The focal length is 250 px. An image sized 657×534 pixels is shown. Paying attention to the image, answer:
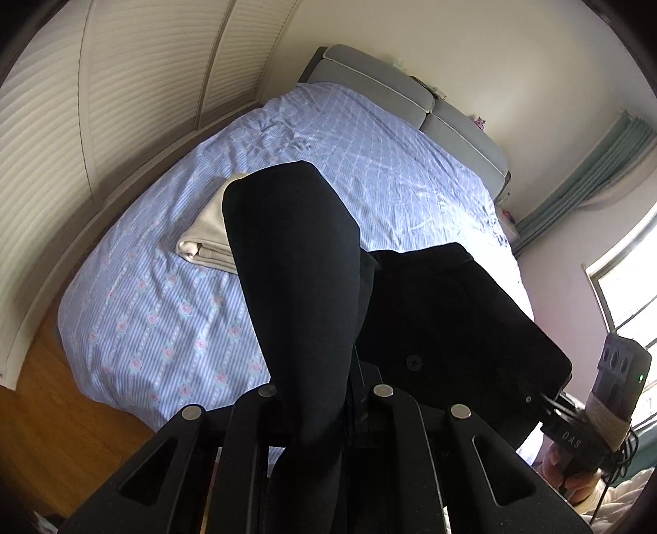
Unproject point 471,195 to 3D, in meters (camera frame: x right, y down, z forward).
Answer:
(0.946, -0.546, 1.345)

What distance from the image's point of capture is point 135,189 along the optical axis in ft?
2.930

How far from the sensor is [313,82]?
130.2cm

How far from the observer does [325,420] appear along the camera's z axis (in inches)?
2.72

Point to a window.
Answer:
(628, 296)

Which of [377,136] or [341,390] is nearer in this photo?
[341,390]

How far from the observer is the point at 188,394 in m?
0.313

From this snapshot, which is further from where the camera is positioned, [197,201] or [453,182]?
[453,182]

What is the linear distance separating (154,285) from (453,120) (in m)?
2.053

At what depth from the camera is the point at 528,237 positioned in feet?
5.962

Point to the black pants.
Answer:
(296, 255)

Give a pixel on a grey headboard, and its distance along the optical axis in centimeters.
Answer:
[390,82], 130.9 centimeters

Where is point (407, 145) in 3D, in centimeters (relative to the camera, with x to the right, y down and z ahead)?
(47.5, -76.8, 122.4)

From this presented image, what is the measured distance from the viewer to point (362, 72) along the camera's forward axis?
127.1 cm

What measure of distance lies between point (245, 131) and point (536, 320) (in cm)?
241.4

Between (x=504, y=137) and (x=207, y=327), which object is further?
(x=504, y=137)

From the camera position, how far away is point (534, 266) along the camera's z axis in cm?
177.5

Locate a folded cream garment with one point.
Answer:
[205,242]

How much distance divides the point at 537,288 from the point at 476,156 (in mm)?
1288

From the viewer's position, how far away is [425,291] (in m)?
0.234

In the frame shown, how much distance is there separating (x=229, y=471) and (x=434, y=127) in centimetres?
199.3
